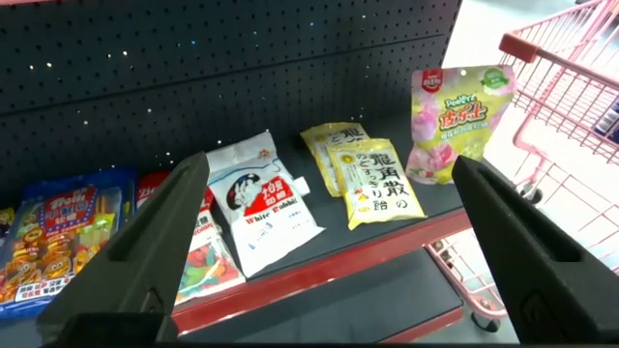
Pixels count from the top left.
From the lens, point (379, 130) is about 68.4cm away.
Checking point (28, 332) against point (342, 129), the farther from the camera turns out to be point (342, 129).
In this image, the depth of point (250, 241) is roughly 47.0cm.
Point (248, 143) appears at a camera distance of 56.0cm.
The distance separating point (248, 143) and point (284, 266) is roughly 22.4cm.
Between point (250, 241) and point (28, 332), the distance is 29.1cm.
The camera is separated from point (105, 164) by 55.9cm.
